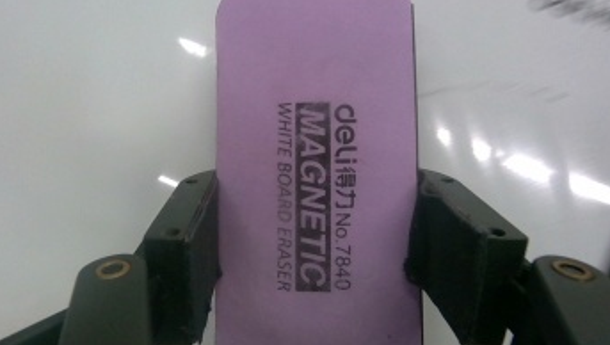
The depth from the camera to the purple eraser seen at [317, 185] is 0.093 m.
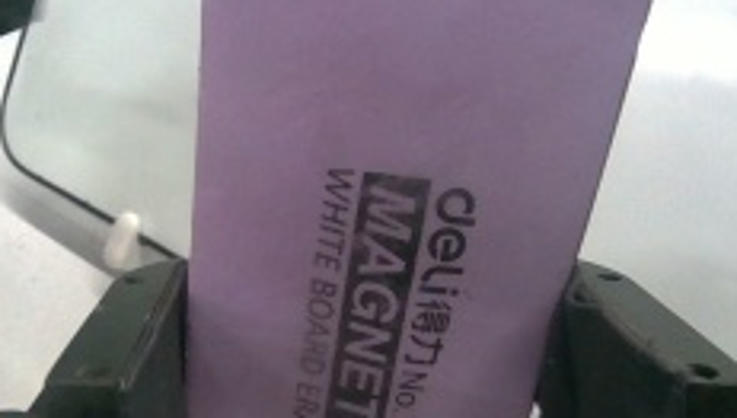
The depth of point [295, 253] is 0.092 m.
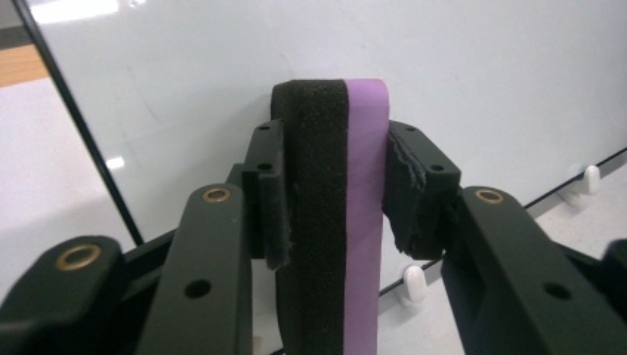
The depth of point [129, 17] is 0.103 m.
